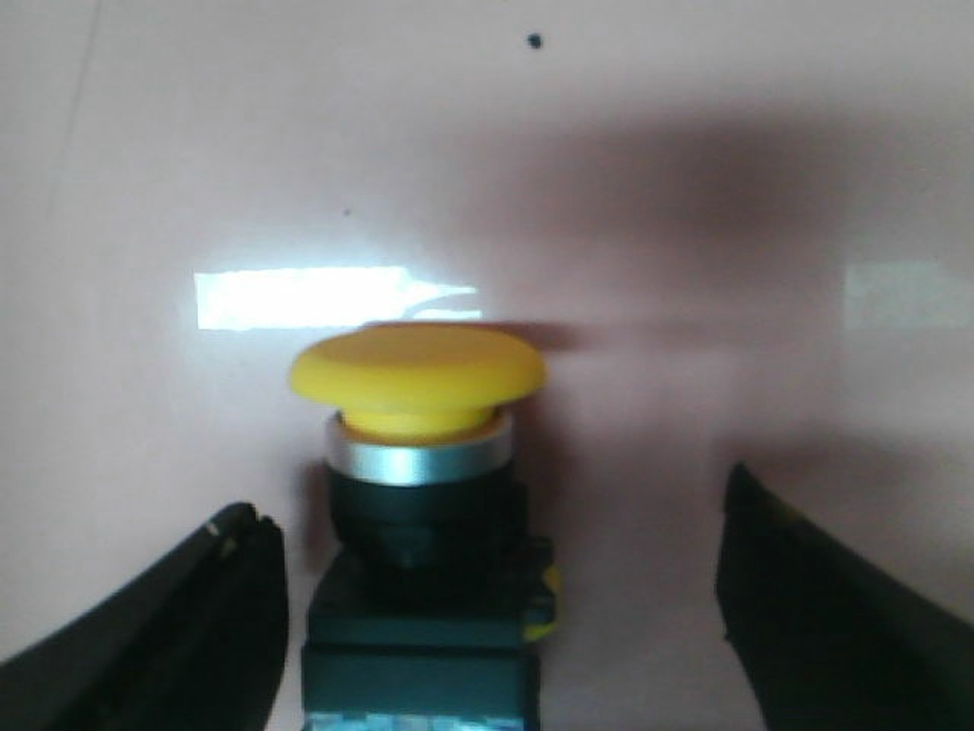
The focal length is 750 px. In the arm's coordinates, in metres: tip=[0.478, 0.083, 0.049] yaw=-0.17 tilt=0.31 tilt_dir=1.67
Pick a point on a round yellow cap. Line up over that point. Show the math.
Round yellow cap: at (411, 381)
Where the gripper would land: (501, 553)
Gap right in the picture ~ -0.011 m
Gap up in the picture ~ 0.029 m
Picture right, in the arm's axes = (cos(yaw), sin(yaw)) = (cos(-0.17), sin(-0.17)) = (0.986, -0.169)
Picture up, in the arm's axes = (-sin(yaw), cos(yaw)) = (0.169, 0.986)
Move = gap right * picture right + gap up * picture up = -0.011 * (0.986, -0.169) + 0.029 * (0.169, 0.986) = (-0.006, 0.030) m
Goal = tip + move = (0.478, 0.083) + (-0.006, 0.030) = (0.472, 0.113) m
Length of the move = sqrt((-0.006)**2 + 0.030**2) = 0.031 m
Lined up already (within 0.02 m)? 0.031 >= 0.02, so no
